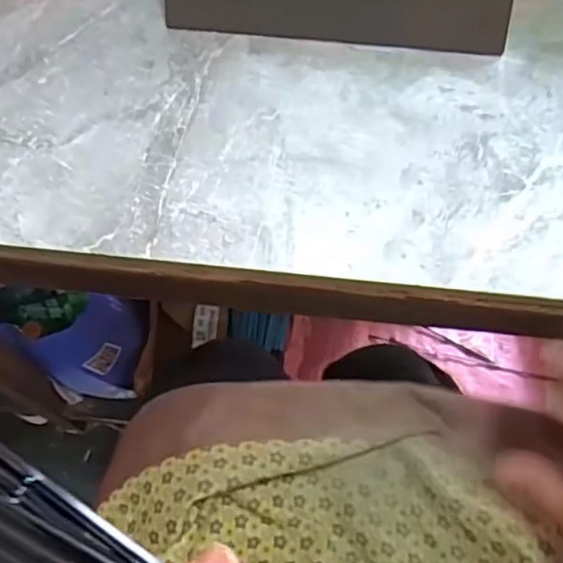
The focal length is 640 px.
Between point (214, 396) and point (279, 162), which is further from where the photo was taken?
point (214, 396)

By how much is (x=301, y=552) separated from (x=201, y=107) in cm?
31.1

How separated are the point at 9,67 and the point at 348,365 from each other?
1.127 ft

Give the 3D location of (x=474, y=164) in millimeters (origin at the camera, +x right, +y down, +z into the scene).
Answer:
(114, -69, 377)

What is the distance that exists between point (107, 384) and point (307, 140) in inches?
24.96

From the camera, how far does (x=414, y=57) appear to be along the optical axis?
0.41 metres

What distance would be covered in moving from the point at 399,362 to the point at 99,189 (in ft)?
0.98

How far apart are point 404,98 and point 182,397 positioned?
0.878ft

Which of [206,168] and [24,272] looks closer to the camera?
[206,168]

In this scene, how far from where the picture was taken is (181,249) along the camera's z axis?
1.142 ft

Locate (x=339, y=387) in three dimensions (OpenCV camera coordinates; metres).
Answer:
(0.043, 0.079, 0.480)

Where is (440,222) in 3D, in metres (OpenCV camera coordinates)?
(0.089, -0.033, 0.360)

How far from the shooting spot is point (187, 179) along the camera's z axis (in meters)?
0.36

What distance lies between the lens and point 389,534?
45.1 cm

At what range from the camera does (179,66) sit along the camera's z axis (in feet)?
1.31

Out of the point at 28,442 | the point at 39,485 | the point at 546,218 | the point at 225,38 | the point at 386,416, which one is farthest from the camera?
the point at 28,442

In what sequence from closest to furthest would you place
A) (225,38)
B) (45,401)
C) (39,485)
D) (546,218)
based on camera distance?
(39,485) → (546,218) → (225,38) → (45,401)

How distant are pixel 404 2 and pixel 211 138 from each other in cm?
15.8

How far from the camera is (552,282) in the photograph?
349 millimetres

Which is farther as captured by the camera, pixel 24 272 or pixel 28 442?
pixel 28 442

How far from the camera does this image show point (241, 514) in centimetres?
45.9

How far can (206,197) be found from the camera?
361mm

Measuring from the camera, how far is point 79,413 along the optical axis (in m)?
1.02
